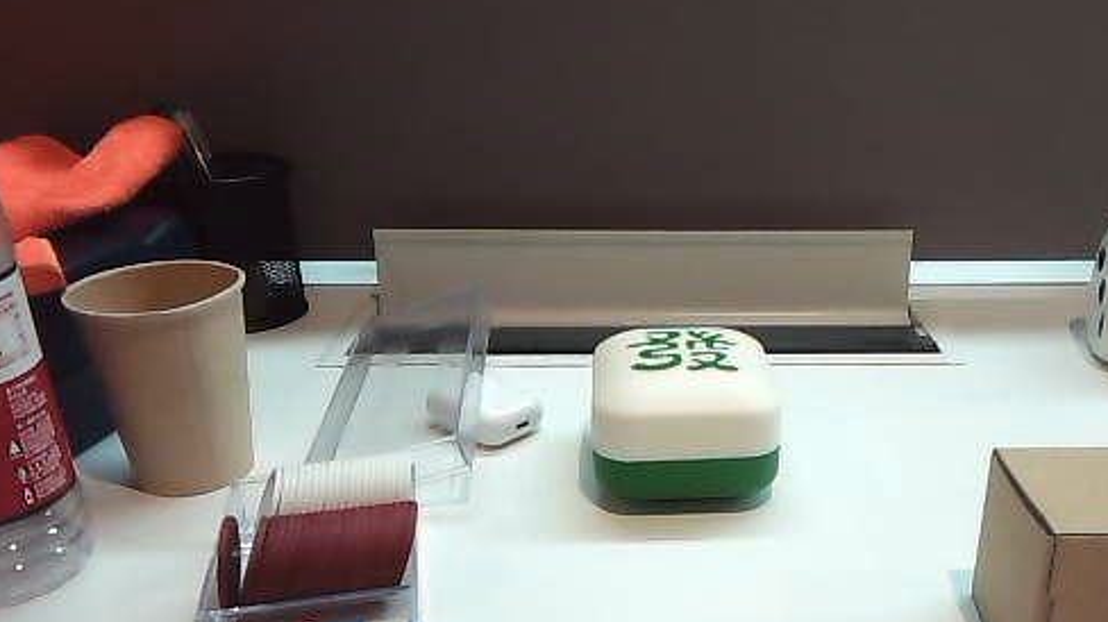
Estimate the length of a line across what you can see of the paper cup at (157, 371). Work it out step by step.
Actual size ≈ 10.9 cm
Edge pixels: (152, 263), (163, 494)
Size in the image = √((163 − 152)² + (494 − 263)²) = 231 px
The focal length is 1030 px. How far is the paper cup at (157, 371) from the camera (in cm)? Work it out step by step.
Depth = focal length × actual size / size in the image = 1030 × 10.9 / 231 = 48.6 cm
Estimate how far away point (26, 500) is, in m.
0.399
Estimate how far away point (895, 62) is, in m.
0.701
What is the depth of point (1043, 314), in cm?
72.4
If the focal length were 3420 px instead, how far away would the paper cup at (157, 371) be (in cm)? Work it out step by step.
Depth = focal length × actual size / size in the image = 3420 × 10.9 / 231 = 161.4 cm
